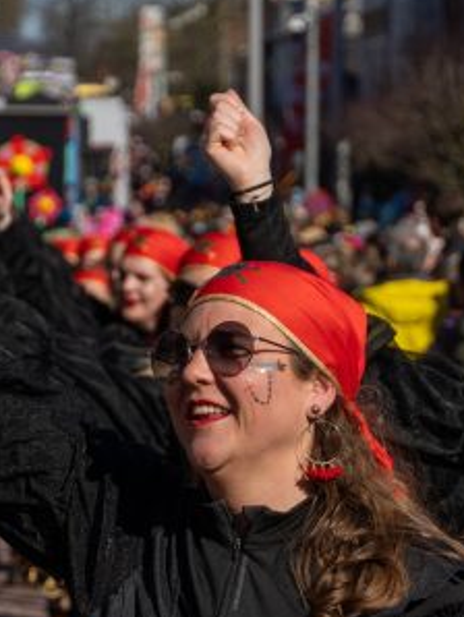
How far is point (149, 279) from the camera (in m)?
8.094
